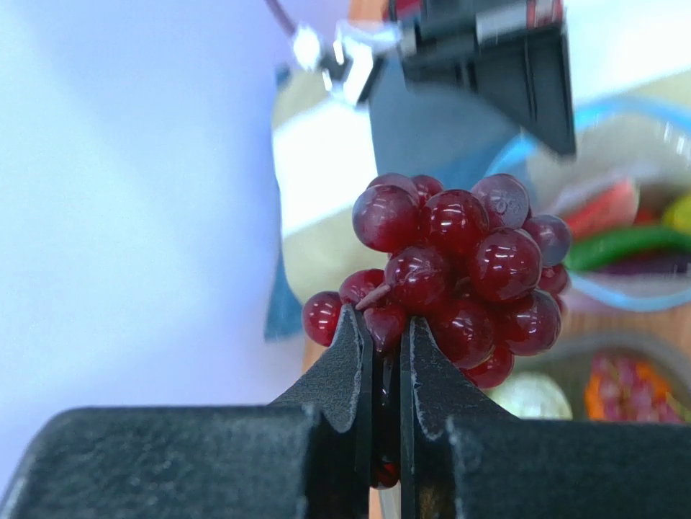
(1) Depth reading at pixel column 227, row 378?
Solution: 68.6 centimeters
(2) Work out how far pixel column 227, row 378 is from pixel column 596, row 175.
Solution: 54.5 centimeters
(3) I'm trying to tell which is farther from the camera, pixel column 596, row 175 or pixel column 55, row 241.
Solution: pixel column 55, row 241
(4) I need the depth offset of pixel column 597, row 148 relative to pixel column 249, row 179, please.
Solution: -31.9 centimeters
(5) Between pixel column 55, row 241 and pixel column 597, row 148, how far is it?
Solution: 56.1 centimeters
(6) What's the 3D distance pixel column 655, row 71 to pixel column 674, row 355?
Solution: 23.8 centimeters
